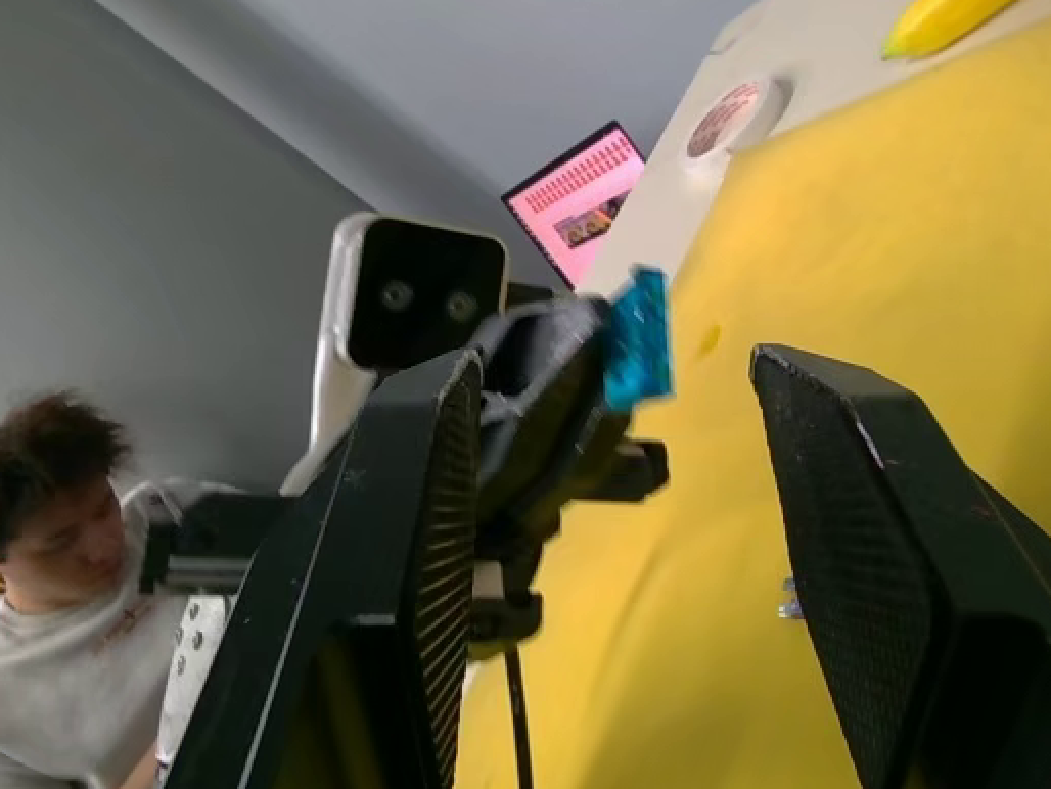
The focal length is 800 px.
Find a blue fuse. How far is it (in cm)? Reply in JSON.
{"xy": [636, 338], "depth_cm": 12.0}
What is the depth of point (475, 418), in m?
0.096
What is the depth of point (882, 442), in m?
0.070
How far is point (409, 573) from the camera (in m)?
0.061
